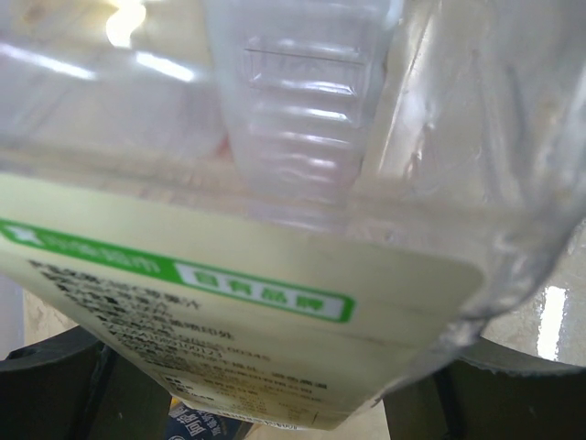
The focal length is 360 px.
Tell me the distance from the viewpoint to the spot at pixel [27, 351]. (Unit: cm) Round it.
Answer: 7
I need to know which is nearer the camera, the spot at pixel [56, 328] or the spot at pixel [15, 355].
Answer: spot at pixel [15, 355]
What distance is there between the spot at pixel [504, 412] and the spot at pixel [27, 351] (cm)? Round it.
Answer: 9
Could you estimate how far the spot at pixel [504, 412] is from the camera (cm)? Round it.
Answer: 5
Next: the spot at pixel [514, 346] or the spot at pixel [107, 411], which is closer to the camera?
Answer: spot at pixel [107, 411]
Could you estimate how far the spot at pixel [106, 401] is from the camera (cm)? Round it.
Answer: 8
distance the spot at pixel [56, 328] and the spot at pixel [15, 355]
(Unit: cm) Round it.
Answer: 55
